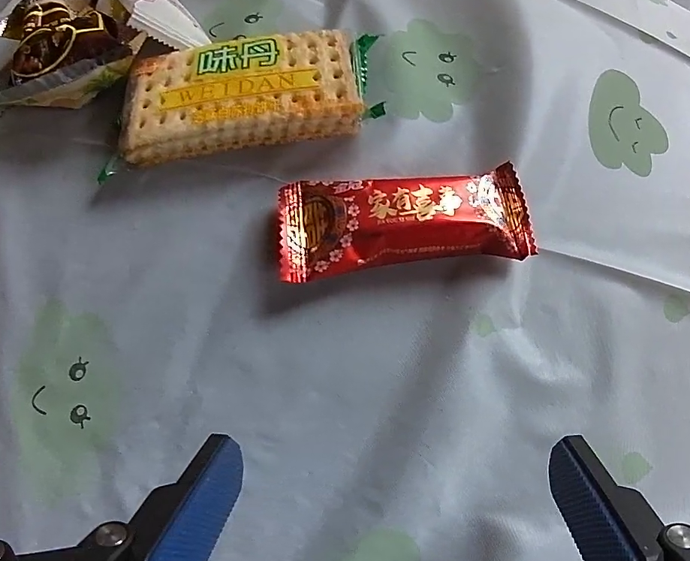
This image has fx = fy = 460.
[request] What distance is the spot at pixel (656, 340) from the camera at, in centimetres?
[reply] 13.8 centimetres.
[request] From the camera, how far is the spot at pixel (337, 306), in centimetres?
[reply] 14.1 centimetres.
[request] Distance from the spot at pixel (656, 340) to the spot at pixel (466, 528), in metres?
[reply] 0.096 metres.
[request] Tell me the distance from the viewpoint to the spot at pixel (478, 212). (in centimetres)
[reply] 13.9 centimetres.
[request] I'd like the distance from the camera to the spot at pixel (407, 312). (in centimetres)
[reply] 14.1 centimetres.
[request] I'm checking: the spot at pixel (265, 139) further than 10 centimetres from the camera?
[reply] Yes.
